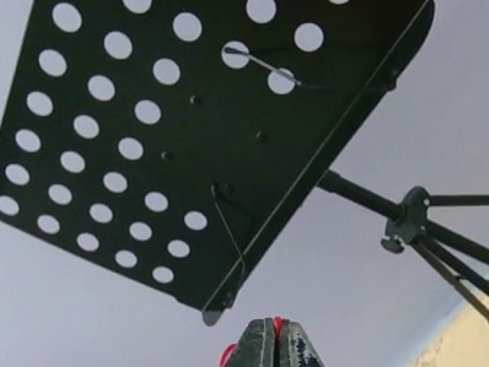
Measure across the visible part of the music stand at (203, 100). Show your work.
Real size ≈ 27.6 cm
Endpoints: (23, 41), (343, 146)
Size in the image = √((343 − 23)² + (146 − 41)²) = 337 px
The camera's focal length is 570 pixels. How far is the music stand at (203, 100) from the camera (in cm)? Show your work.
Distance from the camera = focal length × real size ÷ size in the image = 570 × 27.6 ÷ 337 = 46.7 cm
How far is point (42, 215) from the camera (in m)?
0.577
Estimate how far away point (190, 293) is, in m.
0.637
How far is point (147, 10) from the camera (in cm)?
43.9
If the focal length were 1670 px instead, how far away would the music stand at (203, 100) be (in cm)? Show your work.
Distance from the camera = focal length × real size ÷ size in the image = 1670 × 27.6 ÷ 337 = 136.8 cm
